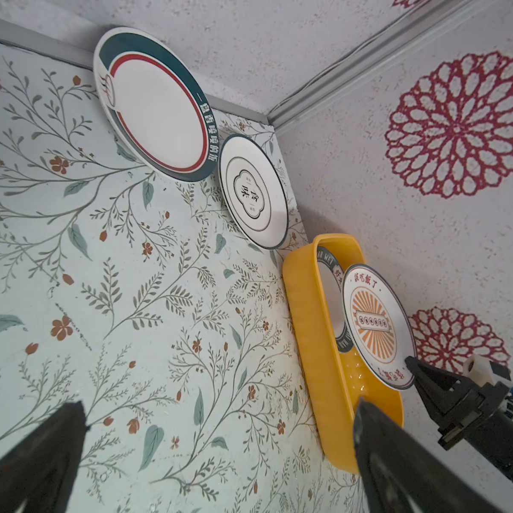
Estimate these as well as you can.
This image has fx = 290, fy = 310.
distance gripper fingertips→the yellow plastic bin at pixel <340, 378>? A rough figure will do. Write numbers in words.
fifteen inches
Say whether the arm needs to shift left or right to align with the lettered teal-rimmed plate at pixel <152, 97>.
left
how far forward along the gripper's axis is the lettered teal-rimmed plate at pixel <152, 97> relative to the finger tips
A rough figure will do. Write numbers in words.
thirteen inches
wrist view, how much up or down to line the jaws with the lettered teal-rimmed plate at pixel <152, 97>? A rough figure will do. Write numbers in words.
up four inches
